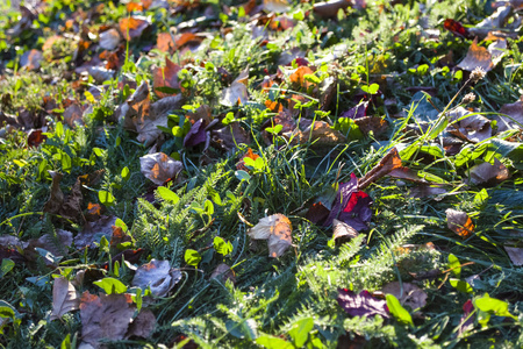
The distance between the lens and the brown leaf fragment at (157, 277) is seven hundred sixty millimetres.
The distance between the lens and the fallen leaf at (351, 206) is seven hundred ninety-eight millimetres.
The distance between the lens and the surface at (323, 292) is seven hundred seven millimetres.
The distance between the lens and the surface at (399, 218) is seven hundred ninety-seven millimetres.
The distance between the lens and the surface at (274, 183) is eight hundred fifty-two millimetres.
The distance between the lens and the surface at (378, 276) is seven hundred eight millimetres.
